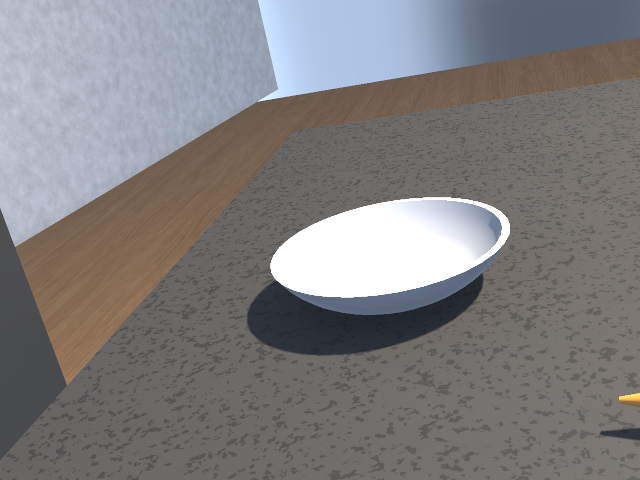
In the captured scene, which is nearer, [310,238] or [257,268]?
[310,238]

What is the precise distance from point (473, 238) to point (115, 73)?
3.744 m

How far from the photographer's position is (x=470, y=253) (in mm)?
311

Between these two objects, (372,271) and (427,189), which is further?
(427,189)

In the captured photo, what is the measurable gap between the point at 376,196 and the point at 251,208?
0.075 m

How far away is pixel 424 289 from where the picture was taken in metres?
0.264

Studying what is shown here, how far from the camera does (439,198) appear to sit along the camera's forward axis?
33.9 centimetres

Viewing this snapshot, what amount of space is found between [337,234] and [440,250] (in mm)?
46

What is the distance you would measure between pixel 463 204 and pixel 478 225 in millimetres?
15

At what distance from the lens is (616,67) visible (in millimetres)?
3910

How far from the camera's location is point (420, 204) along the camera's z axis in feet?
1.121

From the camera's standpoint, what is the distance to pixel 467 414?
224mm

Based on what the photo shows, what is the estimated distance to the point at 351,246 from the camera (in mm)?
340

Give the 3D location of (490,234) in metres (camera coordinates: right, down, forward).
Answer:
(0.067, -0.002, 0.306)

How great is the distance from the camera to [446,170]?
43.8 centimetres

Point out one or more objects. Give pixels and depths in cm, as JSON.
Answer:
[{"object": "bowl", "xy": [391, 254], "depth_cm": 33.3}]

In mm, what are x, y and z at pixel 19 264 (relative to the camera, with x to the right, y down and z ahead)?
(-281, 23, 731)

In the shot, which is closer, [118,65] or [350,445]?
[350,445]
